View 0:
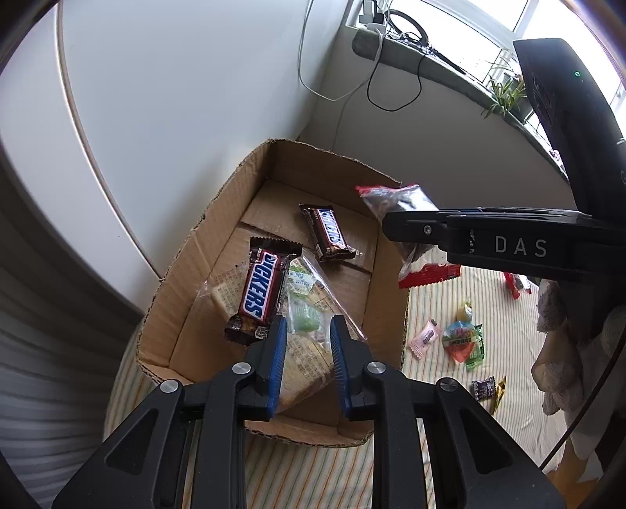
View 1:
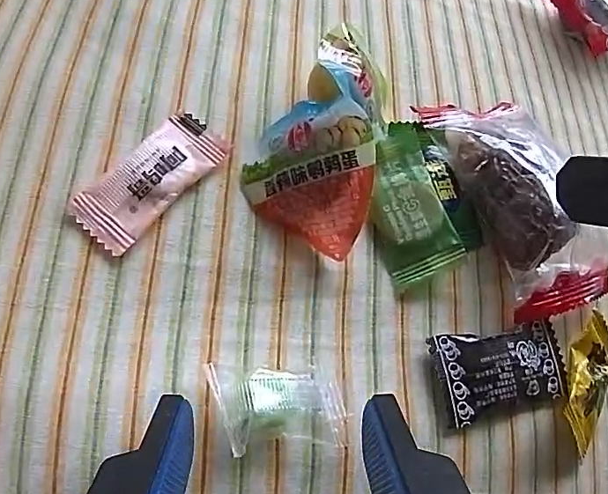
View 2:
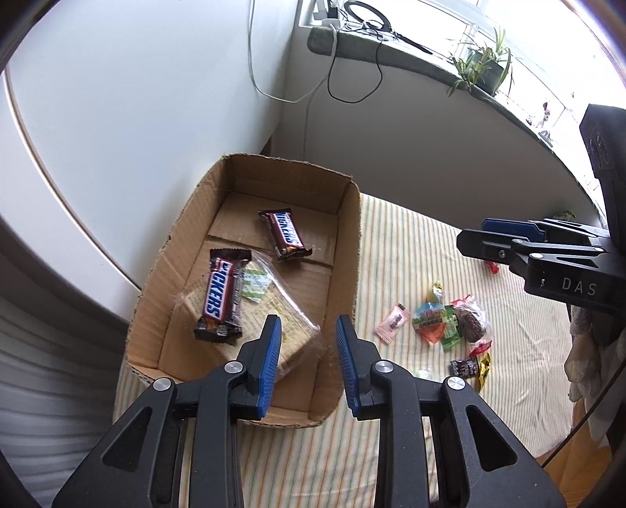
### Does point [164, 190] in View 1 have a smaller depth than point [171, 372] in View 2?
yes

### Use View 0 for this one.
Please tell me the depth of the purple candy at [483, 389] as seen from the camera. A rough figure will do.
about 8 inches

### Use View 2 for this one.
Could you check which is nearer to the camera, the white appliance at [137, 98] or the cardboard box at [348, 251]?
the white appliance

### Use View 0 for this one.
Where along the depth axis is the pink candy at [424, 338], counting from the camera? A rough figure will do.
about 9 inches

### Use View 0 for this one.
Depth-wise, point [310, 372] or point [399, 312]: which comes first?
point [310, 372]

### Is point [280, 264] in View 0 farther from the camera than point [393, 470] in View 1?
yes

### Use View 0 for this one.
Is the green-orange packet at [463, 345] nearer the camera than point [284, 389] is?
no

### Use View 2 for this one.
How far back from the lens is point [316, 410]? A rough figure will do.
about 7 inches

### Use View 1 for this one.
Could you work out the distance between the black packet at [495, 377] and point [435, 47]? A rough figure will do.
about 5 inches

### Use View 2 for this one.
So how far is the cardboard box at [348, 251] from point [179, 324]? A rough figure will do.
about 7 inches

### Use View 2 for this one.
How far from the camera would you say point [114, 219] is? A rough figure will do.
about 6 inches

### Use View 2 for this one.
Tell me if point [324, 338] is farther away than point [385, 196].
no

